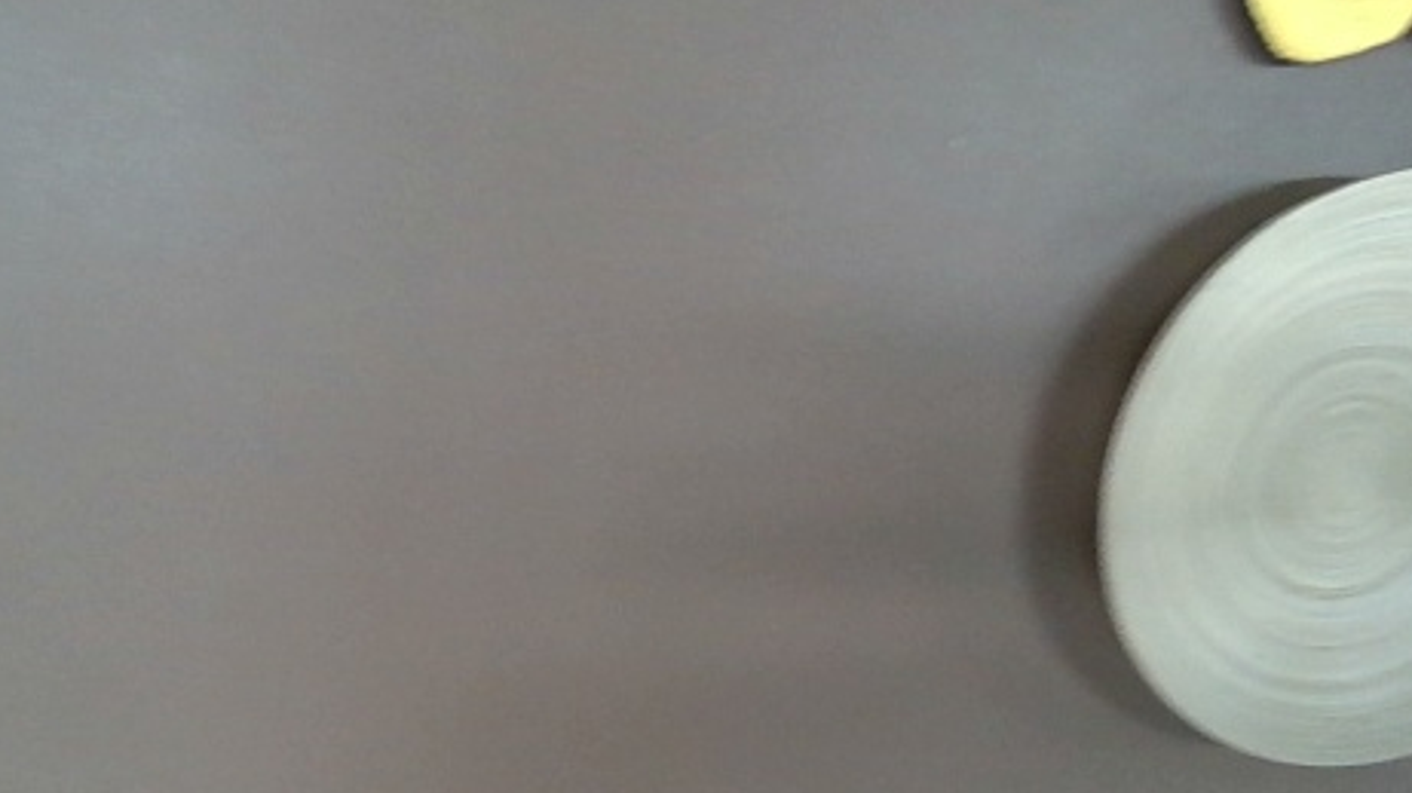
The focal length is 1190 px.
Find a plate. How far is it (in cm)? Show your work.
Pixel: (1340, 509)
Edge pixels: (1340, 191), (1340, 763)
Apparent size = 763 − 191 = 572 px
Physical size ≈ 29.2 cm
Depth = focal length × physical size ÷ apparent size = 1190 × 29.2 ÷ 572 = 60.7 cm
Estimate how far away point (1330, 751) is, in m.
0.616
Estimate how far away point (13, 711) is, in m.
0.566
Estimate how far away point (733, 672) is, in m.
0.603
